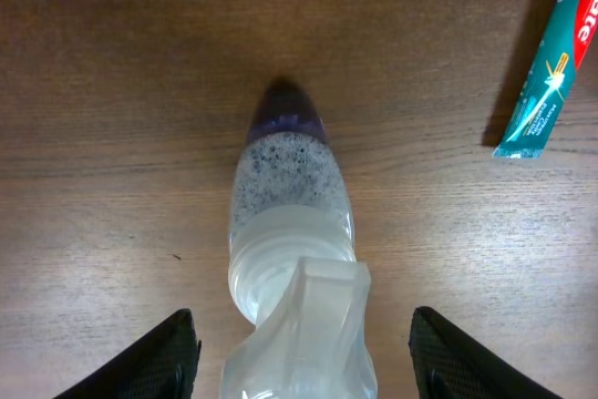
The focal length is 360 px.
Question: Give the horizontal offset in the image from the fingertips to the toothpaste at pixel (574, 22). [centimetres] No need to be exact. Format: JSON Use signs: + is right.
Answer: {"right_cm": 14}

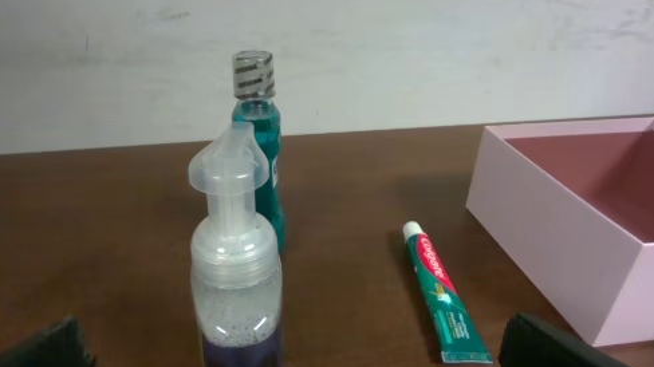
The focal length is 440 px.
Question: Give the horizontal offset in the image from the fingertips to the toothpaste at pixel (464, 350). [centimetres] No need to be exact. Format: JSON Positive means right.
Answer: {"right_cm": 11}

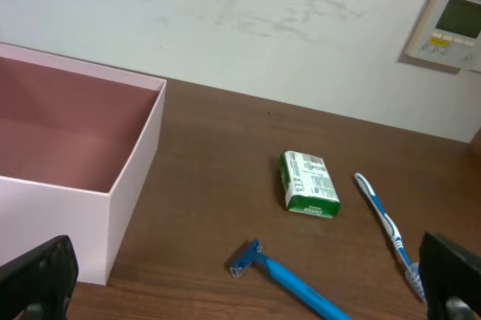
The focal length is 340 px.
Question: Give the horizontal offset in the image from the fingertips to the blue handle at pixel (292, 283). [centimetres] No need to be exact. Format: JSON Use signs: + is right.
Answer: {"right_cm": 4}

